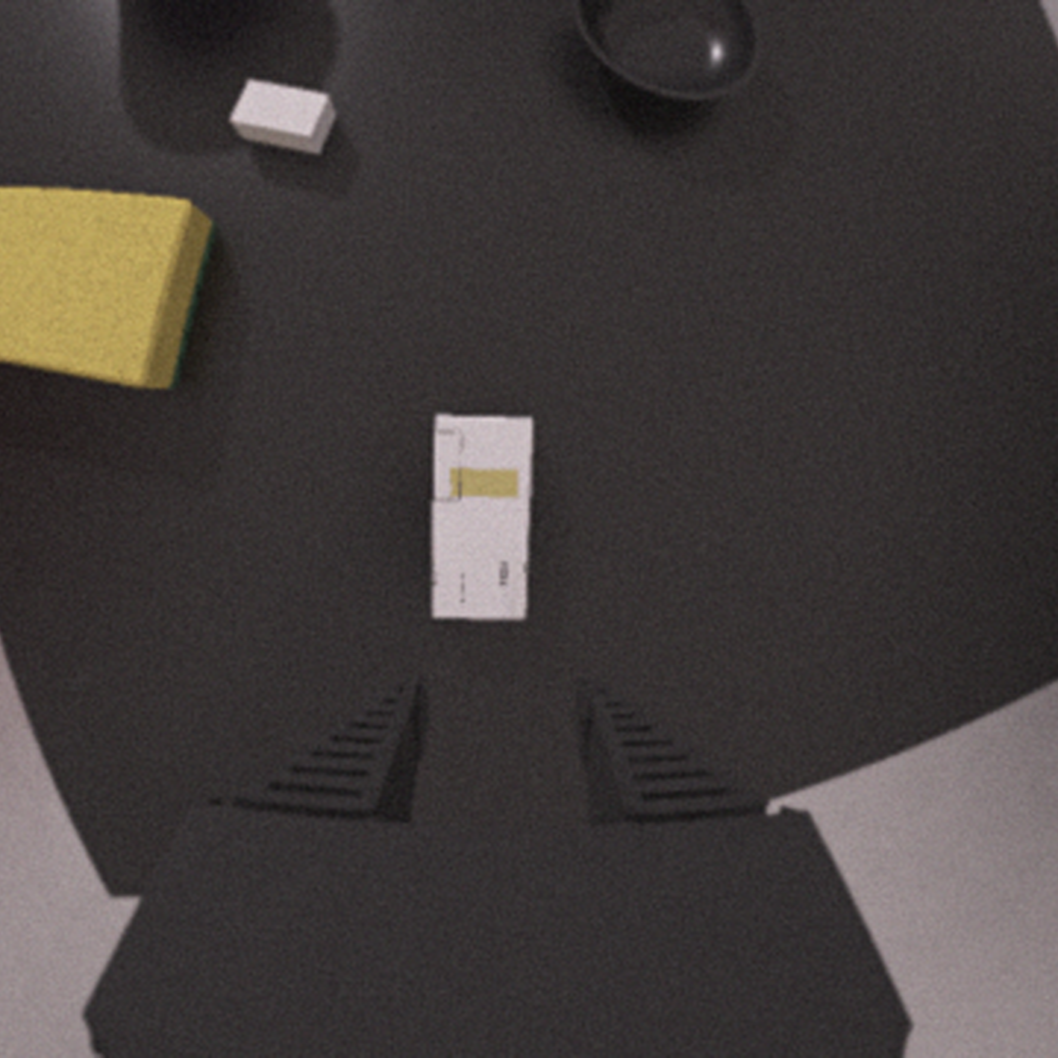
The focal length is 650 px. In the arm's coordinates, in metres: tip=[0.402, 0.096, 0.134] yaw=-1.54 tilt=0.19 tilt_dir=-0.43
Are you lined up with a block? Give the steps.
Block: at (283, 116)
Spot straight below the gripper: (480, 587)
Offset right in the picture ~ -0.079 m
Offset up in the picture ~ 0.189 m
Picture right, in the arm's axes = (cos(yaw), sin(yaw)) = (cos(-1.54), sin(-1.54)) = (0.031, -1.000)
Picture up, in the arm's axes = (-sin(yaw), cos(yaw)) = (1.000, 0.031)
Move = offset right * picture right + offset up * picture up = -0.079 * (0.031, -1.000) + 0.189 * (1.000, 0.031) = (0.187, 0.085) m
Goal = tip + move = (0.402, 0.096) + (0.187, 0.085) = (0.589, 0.181) m
Distance to move = sqrt(0.187**2 + 0.085**2) = 0.205 m
Lined up (within 0.02 m)? 0.205 >= 0.02, so no
